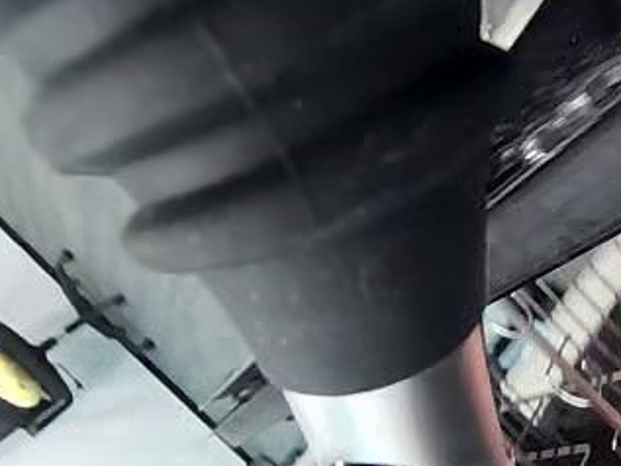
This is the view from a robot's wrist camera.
depth at the point at (114, 28) - 4.2 inches
the point at (428, 235) distance to camera - 4.8 inches
depth to the point at (263, 169) - 4.6 inches
